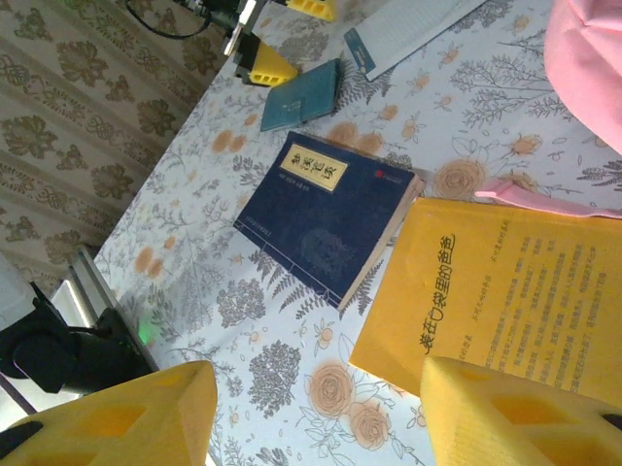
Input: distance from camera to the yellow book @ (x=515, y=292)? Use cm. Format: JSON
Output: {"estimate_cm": 23.4}
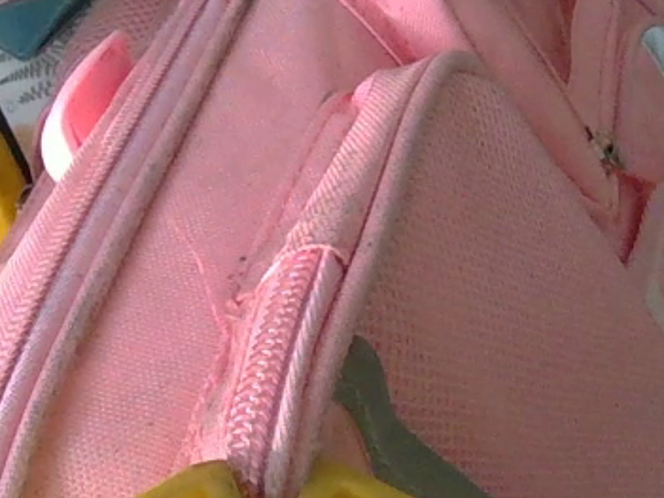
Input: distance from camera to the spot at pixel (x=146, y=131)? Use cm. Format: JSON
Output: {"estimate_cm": 14.0}
